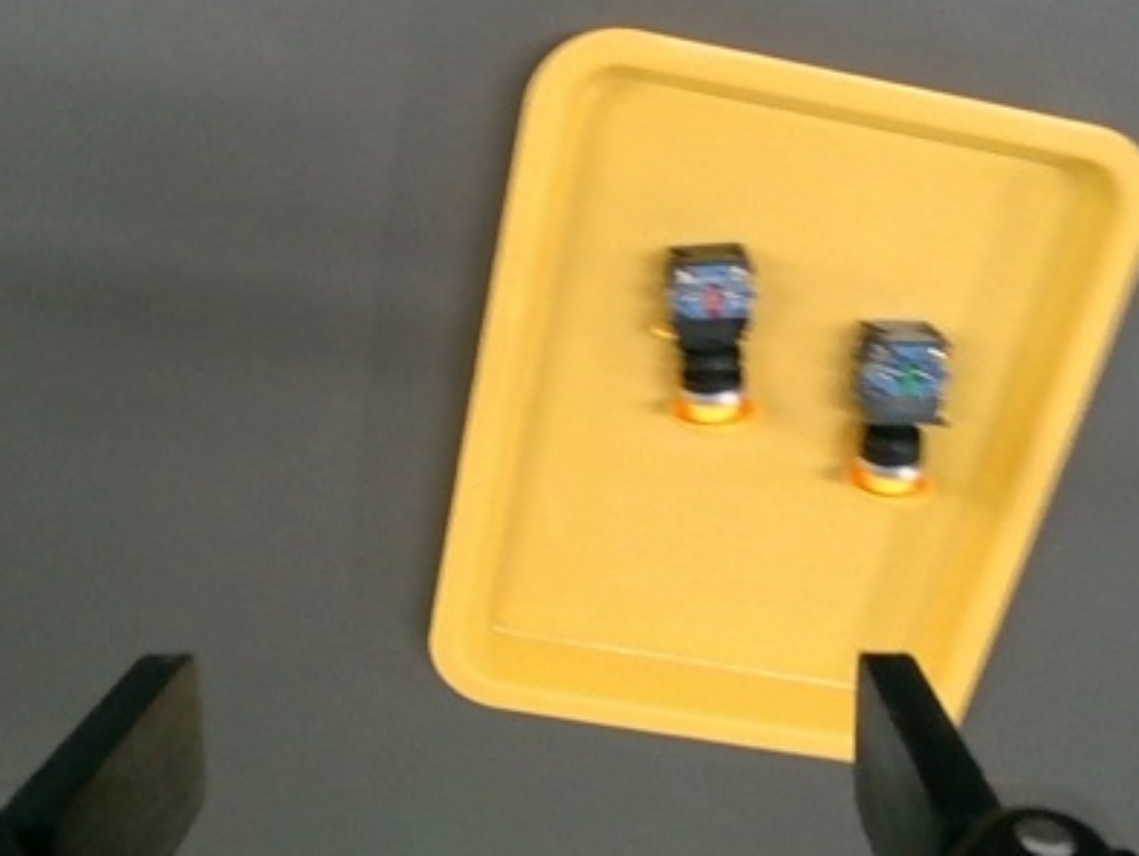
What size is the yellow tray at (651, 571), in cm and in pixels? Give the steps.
True size ≈ 26.6 cm
Edges: (481, 351), (1059, 466)
Apparent size = √((1059 - 481)² + (466 - 351)²) = 589 px
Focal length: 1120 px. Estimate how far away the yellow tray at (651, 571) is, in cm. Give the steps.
Distance from the camera = focal length · true size / apparent size = 1120 · 26.6 / 589 = 50.6 cm
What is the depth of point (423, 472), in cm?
53.7
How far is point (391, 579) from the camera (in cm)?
55.7
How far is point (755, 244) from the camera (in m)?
0.496
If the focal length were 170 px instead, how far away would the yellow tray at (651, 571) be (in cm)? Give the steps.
Distance from the camera = focal length · true size / apparent size = 170 · 26.6 / 589 = 7.7 cm
